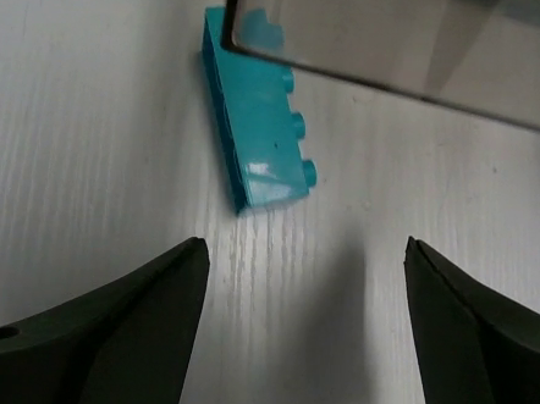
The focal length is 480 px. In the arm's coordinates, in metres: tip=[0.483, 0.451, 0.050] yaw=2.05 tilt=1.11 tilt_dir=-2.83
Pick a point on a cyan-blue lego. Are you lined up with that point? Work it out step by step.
Cyan-blue lego: pixel (260, 133)
Where the gripper would land if it went straight down: (285, 254)
Offset right in the picture ≈ -0.016 m
Offset up in the picture ≈ 0.033 m
Picture right, in the arm's axes = (cos(yaw), sin(yaw)) = (cos(2.05), sin(2.05)) = (-0.461, 0.887)
Picture up, in the arm's axes = (-sin(yaw), cos(yaw)) = (-0.887, -0.461)
Move = offset right × picture right + offset up × picture up = -0.016 × (-0.461, 0.887) + 0.033 × (-0.887, -0.461) = (-0.022, -0.029) m
New position = tip + move = (0.483, 0.451) + (-0.022, -0.029) = (0.461, 0.422) m
Distance to move = √((-0.022)² + (-0.029)²) = 0.036 m
Lined up (within 0.02 m)? 0.036 ≥ 0.02, so no
